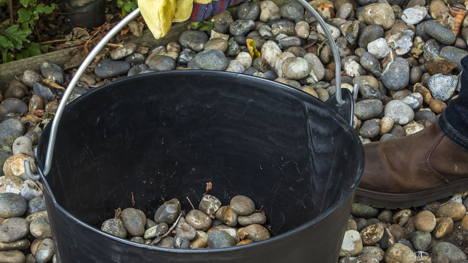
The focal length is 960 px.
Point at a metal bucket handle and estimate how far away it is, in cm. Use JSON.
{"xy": [133, 15], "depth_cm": 107.3}
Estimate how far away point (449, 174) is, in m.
1.515
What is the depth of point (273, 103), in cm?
125.5
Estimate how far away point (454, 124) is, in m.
1.478
